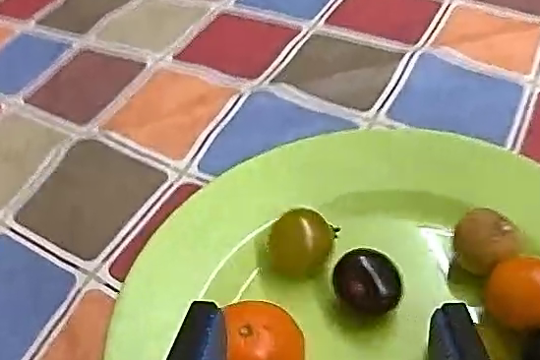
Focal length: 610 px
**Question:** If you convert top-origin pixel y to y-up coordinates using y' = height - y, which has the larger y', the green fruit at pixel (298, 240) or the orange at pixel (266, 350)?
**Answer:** The green fruit

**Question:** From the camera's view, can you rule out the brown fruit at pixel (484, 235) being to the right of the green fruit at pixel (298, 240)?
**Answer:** No

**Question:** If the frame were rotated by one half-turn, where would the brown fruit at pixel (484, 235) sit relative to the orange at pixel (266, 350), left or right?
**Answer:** Left

